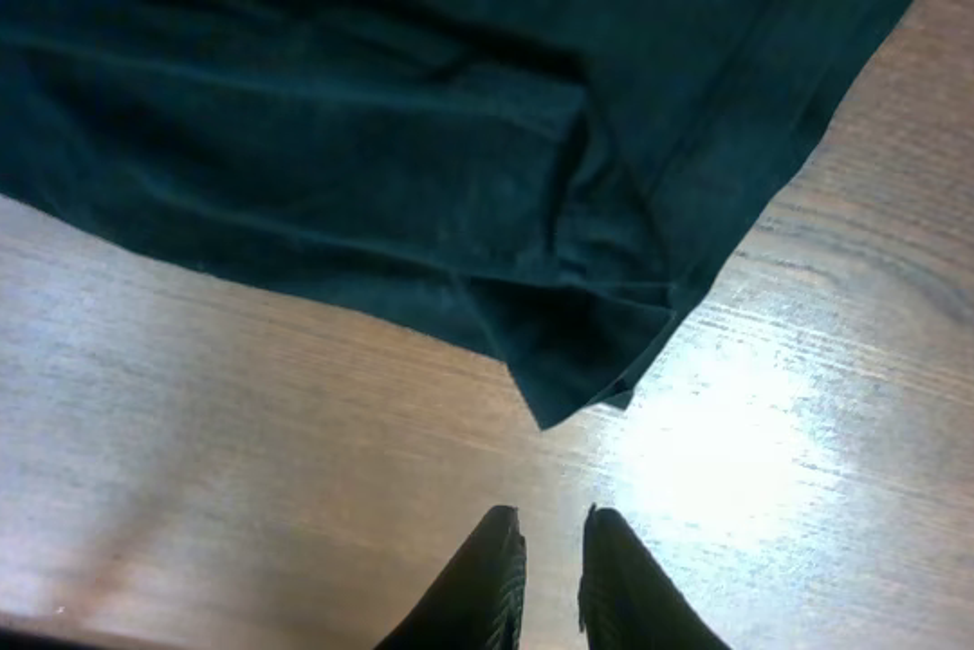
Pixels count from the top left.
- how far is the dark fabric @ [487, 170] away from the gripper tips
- 120 mm
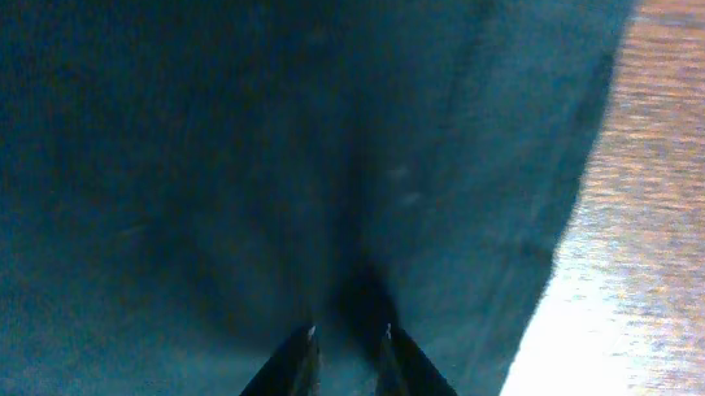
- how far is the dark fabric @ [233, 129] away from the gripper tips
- 55 mm
